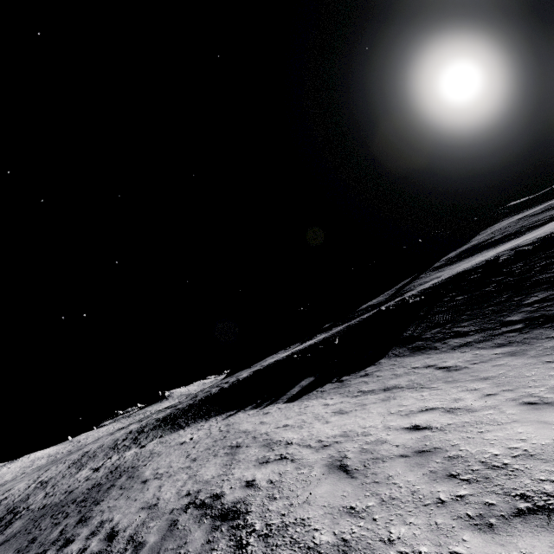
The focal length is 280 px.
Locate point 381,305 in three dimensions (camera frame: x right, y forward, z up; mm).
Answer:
(13050, 34656, -3628)

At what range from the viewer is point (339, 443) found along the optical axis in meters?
6.97

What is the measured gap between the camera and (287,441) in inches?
340

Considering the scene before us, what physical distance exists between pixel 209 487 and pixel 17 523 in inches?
633

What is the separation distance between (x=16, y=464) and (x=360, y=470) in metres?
110

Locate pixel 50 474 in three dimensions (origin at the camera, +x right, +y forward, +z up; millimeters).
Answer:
(-19664, 24062, -17182)

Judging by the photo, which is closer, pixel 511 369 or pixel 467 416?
pixel 467 416

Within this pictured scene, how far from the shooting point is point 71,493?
51.2 ft

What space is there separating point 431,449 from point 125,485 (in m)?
13.1

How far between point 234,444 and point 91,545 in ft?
15.9

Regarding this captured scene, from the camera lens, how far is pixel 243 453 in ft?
30.6

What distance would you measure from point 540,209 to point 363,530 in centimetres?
6062

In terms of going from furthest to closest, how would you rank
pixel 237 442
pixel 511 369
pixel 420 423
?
1. pixel 237 442
2. pixel 511 369
3. pixel 420 423

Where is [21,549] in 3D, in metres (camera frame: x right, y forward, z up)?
(-9.38, 10.16, -9.98)

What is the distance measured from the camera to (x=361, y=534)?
3.72m

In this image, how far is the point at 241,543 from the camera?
15.1 feet

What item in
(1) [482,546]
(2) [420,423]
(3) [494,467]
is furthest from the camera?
(2) [420,423]

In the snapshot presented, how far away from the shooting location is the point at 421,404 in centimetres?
746

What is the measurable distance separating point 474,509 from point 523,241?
88.0ft

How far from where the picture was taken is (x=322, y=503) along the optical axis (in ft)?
15.7

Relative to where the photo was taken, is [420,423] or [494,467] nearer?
[494,467]

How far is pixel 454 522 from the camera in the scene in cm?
332
